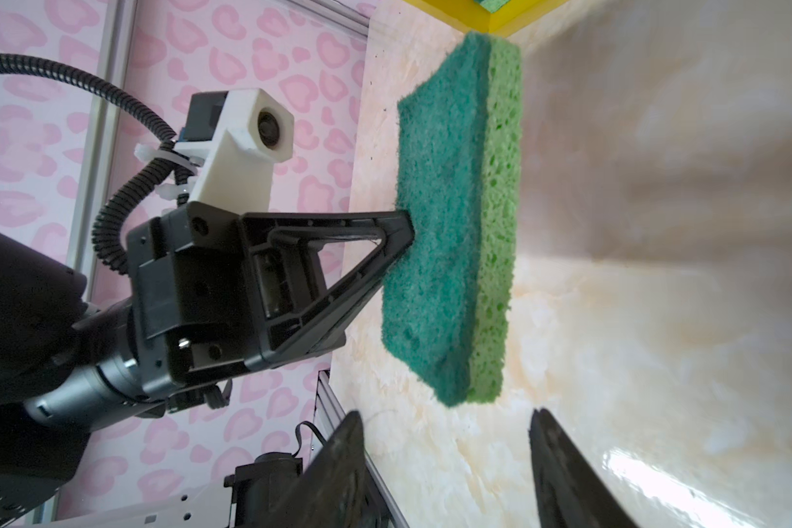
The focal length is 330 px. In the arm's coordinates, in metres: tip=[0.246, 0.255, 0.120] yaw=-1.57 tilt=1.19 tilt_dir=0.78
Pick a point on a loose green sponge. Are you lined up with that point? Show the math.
Loose green sponge: at (450, 212)
Where the gripper would land if lowered straight down: (654, 393)
Gap right in the image ≈ -0.002 m
Gap up in the image ≈ 0.063 m
Image right, in the arm's axes = (cos(yaw), sin(yaw)) = (cos(-1.57), sin(-1.57)) = (0.001, -1.000)
Image up, in the arm's axes = (-sin(yaw), cos(yaw)) = (1.000, 0.001)
Move = gap right × image right + gap up × image up = -0.002 × (0.001, -1.000) + 0.063 × (1.000, 0.001) = (0.063, 0.002) m
New position = tip + move = (0.246, 0.255) + (0.063, 0.002) = (0.309, 0.257) m
Distance to move = √(0.063² + 0.002²) = 0.063 m
Lined up (within 0.02 m)? 0.063 ≥ 0.02, so no
